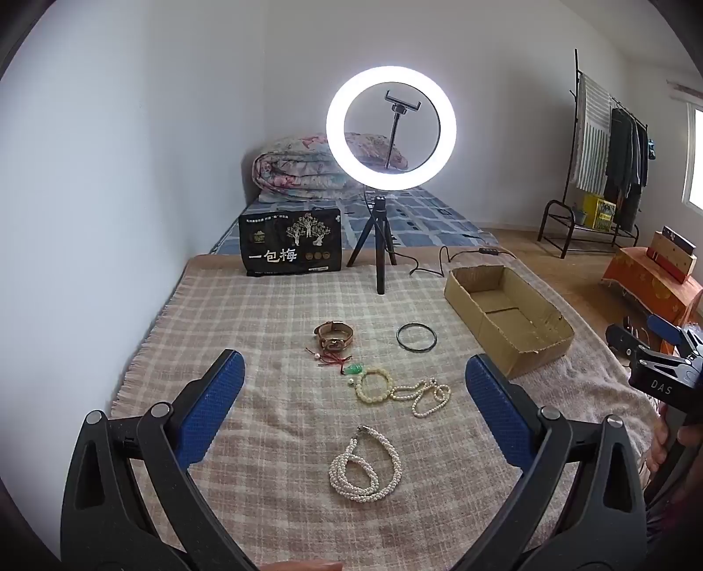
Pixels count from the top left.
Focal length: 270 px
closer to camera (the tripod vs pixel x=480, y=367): pixel x=480, y=367
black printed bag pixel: x=289, y=244
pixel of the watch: x=333, y=336
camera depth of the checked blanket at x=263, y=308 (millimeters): 510
